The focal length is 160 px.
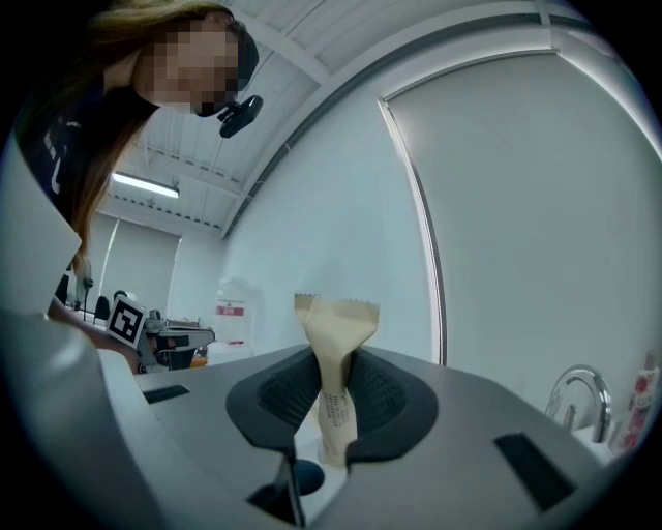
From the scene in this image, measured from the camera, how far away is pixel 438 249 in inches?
19.48

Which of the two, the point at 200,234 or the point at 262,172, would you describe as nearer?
the point at 262,172

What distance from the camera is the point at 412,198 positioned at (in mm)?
436

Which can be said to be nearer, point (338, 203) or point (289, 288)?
point (338, 203)

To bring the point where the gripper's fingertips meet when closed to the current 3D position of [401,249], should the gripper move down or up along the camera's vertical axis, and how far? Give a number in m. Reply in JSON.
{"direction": "up", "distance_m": 0.099}

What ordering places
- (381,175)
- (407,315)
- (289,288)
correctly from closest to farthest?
(407,315)
(381,175)
(289,288)

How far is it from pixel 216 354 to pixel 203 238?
4.188 metres

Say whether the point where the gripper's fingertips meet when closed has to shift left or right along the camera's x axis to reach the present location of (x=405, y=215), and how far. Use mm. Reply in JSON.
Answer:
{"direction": "right", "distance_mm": 231}

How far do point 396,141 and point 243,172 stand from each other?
2.403 m

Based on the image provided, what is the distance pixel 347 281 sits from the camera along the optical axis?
0.548m

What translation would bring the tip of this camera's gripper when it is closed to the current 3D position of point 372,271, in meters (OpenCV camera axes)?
(0.134, -0.034, 0.377)

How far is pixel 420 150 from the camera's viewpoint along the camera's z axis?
0.610 m

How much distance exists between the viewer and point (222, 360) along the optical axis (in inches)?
33.23

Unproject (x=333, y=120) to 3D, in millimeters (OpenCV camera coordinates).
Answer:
(7, -1173, 994)

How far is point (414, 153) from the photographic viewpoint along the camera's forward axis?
24.92 inches

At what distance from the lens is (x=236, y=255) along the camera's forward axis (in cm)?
216.6

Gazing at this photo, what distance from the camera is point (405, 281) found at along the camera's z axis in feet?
1.323

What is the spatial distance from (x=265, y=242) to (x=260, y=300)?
493mm

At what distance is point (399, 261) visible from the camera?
0.428 m

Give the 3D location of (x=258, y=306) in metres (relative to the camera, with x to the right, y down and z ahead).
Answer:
(-0.556, 0.307, 1.082)

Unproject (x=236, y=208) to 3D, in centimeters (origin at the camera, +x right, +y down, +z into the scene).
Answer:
(-184.4, -109.6, 262.2)

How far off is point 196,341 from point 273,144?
6.566 feet

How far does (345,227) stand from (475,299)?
0.522 metres

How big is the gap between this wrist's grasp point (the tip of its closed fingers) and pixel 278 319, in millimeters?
810

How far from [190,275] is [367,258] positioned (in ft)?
15.710

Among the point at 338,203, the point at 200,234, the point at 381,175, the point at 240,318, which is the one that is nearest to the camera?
the point at 381,175

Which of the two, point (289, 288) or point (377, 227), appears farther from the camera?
point (289, 288)
